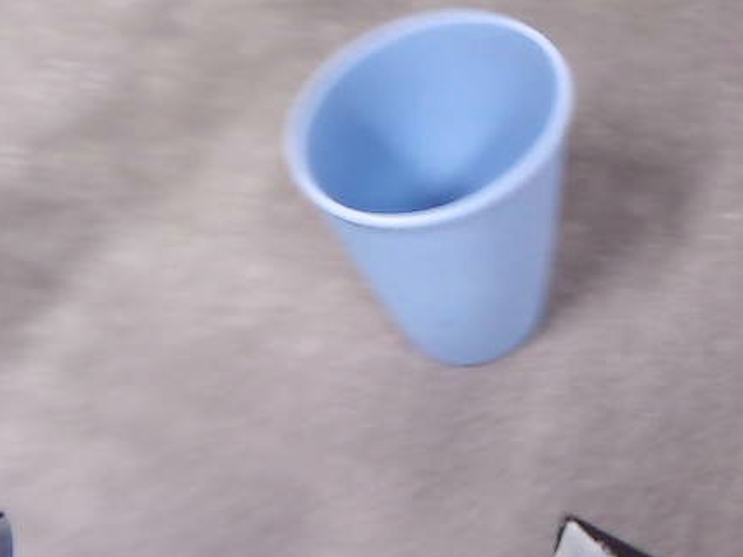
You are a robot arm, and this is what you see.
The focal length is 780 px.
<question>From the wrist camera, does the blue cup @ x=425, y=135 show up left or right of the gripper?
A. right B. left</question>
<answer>A</answer>
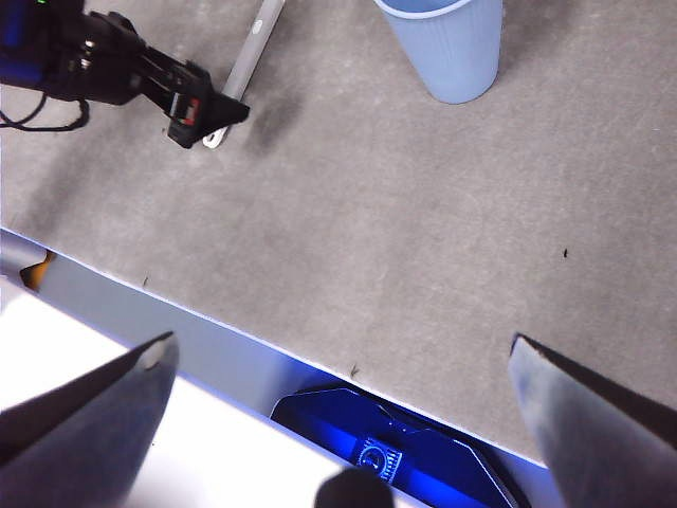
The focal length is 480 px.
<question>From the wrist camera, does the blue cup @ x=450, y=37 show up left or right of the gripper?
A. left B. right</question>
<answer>B</answer>
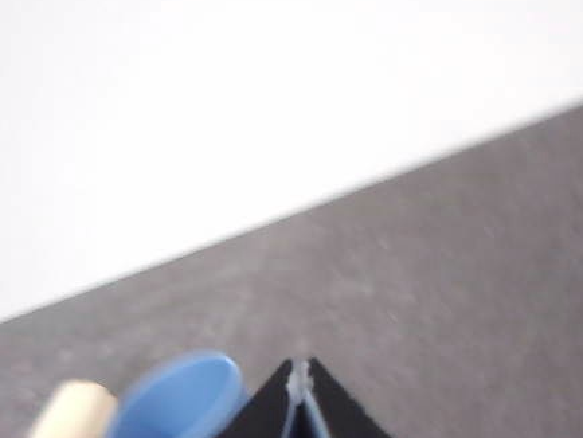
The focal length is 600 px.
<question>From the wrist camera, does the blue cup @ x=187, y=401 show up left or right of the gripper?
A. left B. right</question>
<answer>A</answer>
